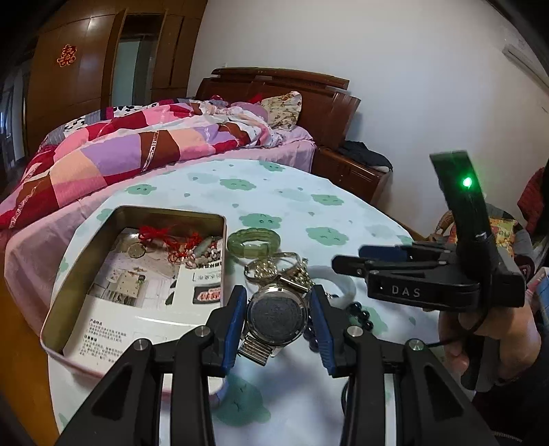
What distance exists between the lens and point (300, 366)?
0.533ft

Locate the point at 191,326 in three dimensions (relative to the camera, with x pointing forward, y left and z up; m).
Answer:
(0.168, 0.077, -0.081)

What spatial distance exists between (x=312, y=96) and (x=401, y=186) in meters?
1.054

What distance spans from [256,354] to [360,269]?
4.52 inches

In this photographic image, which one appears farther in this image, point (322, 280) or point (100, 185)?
point (100, 185)

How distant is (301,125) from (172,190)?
4.993 feet

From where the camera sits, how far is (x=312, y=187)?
0.452m

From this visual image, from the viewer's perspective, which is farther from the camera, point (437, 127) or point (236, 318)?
point (437, 127)

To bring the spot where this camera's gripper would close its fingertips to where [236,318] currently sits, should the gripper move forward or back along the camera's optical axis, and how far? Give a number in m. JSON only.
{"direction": "back", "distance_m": 0.040}

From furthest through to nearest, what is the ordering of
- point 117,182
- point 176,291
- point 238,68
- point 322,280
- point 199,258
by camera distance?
1. point 238,68
2. point 117,182
3. point 322,280
4. point 199,258
5. point 176,291

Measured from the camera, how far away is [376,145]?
1.496 meters

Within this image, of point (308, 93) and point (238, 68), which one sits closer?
point (308, 93)

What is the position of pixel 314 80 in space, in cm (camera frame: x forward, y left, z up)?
(141.7, -31.7, 132.4)

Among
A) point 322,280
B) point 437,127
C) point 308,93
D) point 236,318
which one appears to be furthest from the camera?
point 308,93

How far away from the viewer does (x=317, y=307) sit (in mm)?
98

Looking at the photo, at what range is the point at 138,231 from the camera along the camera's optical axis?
0.235 m

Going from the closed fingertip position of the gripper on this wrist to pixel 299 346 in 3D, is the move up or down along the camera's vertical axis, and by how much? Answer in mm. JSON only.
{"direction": "down", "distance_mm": 69}

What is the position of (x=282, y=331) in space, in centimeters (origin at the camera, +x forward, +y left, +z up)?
(10.7, -0.3, -5.1)

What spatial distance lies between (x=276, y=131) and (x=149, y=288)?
141.0cm

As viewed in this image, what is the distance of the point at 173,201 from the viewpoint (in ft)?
1.048

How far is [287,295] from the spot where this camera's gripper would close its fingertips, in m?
0.019

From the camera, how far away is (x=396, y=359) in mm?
62

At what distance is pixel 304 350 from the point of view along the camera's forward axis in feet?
0.580

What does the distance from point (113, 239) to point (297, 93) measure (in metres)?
1.716

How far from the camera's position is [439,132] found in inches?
44.05

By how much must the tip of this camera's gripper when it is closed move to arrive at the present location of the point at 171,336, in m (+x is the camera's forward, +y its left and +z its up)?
(0.023, 0.092, -0.053)

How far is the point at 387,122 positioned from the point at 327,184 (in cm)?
140.6
